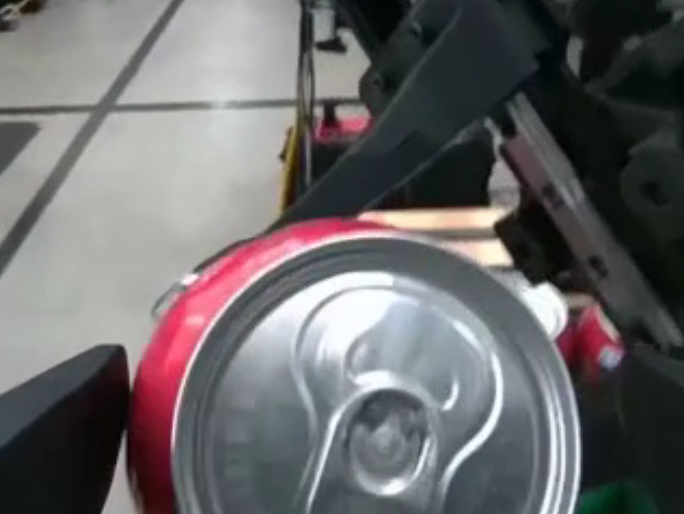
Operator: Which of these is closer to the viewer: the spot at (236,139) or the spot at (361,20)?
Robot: spot at (361,20)
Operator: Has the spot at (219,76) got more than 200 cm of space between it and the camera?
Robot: yes
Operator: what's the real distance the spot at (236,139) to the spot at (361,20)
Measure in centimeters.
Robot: 237.4
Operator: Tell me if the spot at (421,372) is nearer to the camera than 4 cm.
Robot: no
